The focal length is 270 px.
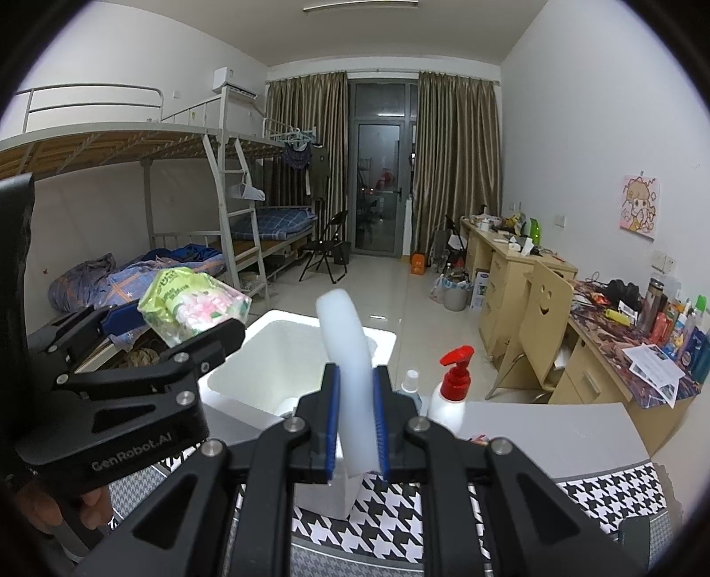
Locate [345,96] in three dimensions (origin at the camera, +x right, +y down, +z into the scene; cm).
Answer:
(-13.1, -280.8, 294.5)

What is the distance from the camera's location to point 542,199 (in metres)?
1.897

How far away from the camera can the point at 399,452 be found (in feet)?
0.234

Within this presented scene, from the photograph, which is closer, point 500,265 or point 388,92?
point 500,265

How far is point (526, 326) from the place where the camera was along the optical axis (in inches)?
42.96

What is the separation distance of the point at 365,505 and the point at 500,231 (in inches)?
102.10

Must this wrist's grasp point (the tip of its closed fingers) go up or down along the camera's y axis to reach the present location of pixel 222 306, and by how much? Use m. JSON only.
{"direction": "up", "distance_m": 0.034}

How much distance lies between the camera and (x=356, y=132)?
10.819 feet

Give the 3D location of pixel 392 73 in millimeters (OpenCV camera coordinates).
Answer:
(503, -3145, 2727)

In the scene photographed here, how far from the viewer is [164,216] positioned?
206.7 centimetres

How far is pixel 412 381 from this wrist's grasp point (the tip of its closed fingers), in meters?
0.199

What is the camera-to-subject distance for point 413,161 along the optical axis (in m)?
3.287

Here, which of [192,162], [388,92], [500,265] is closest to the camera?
[500,265]

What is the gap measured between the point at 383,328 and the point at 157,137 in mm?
2166

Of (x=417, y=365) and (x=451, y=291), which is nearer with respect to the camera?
(x=417, y=365)

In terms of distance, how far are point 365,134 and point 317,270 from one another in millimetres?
2060

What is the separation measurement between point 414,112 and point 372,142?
76.0 centimetres

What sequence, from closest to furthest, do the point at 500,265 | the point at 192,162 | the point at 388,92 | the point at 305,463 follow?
1. the point at 305,463
2. the point at 500,265
3. the point at 192,162
4. the point at 388,92

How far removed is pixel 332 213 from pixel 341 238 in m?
0.400

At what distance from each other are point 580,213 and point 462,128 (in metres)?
2.250

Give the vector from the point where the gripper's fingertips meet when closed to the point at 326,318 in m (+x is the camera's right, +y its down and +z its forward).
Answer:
(-0.017, -0.028, 0.023)

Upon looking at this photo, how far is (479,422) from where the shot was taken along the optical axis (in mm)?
377

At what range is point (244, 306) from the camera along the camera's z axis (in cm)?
15.1

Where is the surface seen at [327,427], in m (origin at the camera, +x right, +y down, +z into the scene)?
(-0.009, 0.039, 0.079)

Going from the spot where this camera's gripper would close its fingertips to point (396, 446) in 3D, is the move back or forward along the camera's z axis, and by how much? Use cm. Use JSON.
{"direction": "back", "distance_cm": 5.6}

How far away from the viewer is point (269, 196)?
12.192 ft

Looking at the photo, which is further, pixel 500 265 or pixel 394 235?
pixel 394 235
